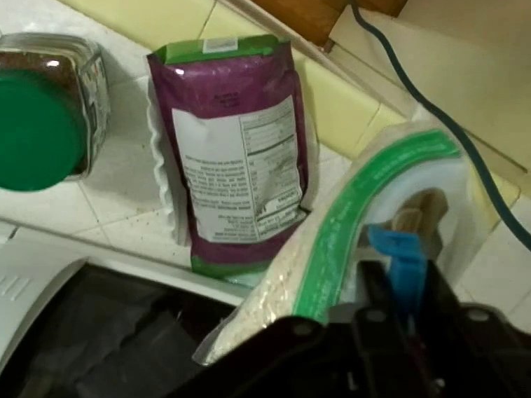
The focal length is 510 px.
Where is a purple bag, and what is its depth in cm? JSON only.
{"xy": [233, 162], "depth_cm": 38.1}
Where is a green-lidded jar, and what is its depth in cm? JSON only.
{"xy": [16, 131], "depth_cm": 28.2}
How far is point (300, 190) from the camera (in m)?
0.428
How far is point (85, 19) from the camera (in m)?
0.365
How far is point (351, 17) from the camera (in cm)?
119.4
